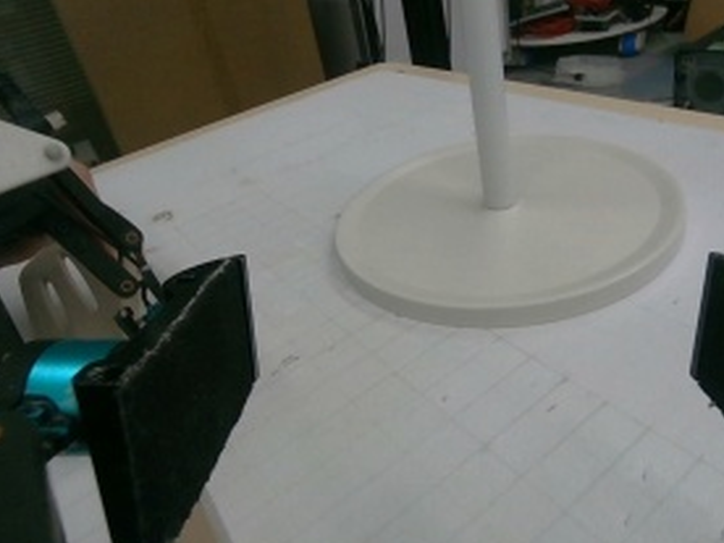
What distance is there between the spot at pixel (552, 455) and the spot at pixel (722, 174) (metres)?
0.242
What's the depth to the spot at pixel (696, 11) (metres)?
2.298
What distance separates the spot at pixel (455, 295) from the camera (metres)?
0.281
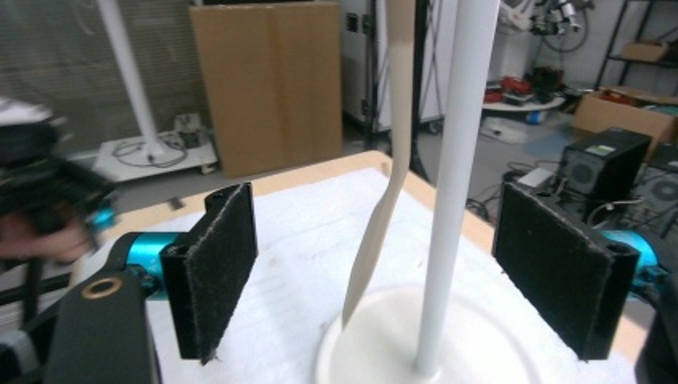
What distance is there between the spot at pixel (85, 98) and the spot at pixel (106, 23) (metres)?
0.663
What's the depth to the spot at pixel (90, 135) (metres)?
2.267
What distance separates the spot at pixel (16, 191) from the camera (metres)?
0.277
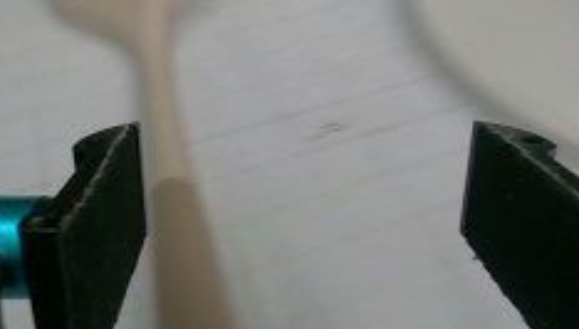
What distance is there between the spot at pixel (357, 82) and the spot at pixel (377, 144) (metres)?
0.034
What's the depth to the spot at pixel (548, 285) (metres)?
0.082
What distance separates the spot at pixel (377, 144) from the camera (metres)?
0.209
